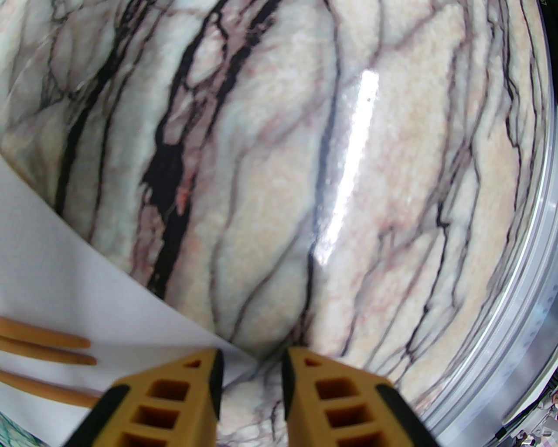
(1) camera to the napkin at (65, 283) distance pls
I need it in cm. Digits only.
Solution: 7.8
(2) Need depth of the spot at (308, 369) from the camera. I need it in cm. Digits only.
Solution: 7.1
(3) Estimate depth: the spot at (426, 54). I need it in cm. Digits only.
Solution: 6.8
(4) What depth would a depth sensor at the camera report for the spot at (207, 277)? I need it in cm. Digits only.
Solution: 8.2
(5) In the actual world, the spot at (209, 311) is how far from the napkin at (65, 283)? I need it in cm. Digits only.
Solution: 4.9
